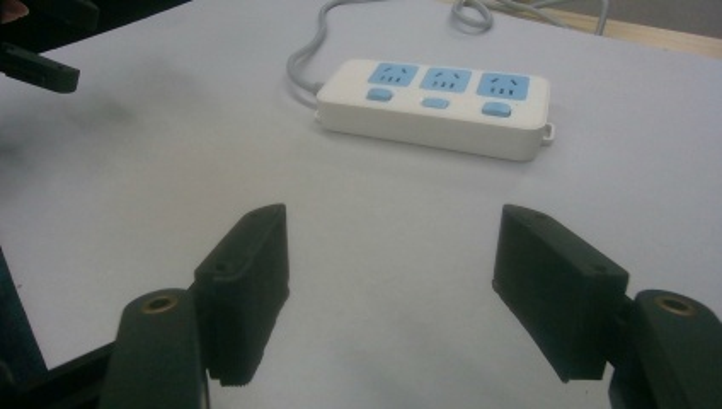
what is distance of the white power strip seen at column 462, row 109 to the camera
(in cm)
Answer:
Its depth is about 25.3 cm.
